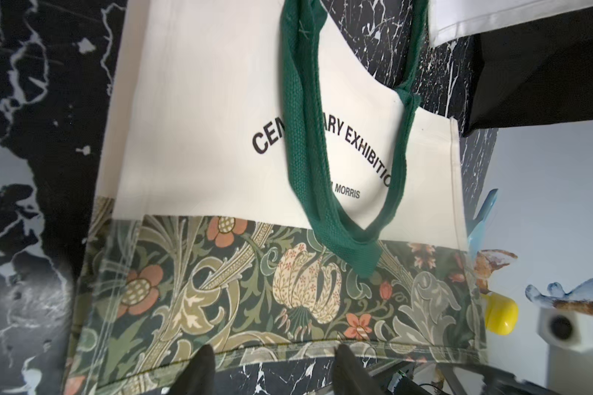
With sorted(objs, key=lambda o: o.x), would the fabric at (458, 17) appear after or before a detection at the image's centre column?
A. after
B. before
Answer:
A
Suppose a robot drags the fabric at (458, 17) a little to the right. Relative to the image, is that toward the centre or away from the centre?
A. toward the centre
B. away from the centre
Answer:
B
Gust hitting the canvas bag at (200, 158) on its outward-facing side: would it move right or left in the photo?
A. left
B. right
Answer:
B
